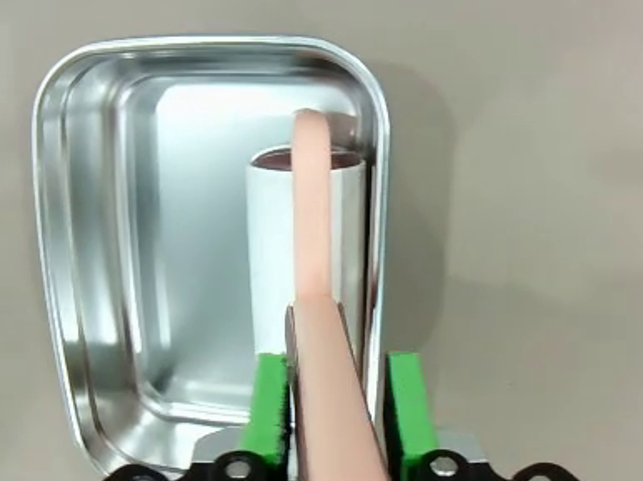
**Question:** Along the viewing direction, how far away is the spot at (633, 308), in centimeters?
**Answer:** about 25.0 centimeters

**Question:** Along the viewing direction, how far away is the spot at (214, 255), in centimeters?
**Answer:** about 26.5 centimeters

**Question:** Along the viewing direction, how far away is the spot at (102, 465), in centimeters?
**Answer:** about 23.9 centimeters

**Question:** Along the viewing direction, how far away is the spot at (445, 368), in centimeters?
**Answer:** about 26.8 centimeters

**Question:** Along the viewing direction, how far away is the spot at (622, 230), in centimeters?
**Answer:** about 24.1 centimeters

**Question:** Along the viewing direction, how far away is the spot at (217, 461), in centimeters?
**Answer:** about 10.5 centimeters

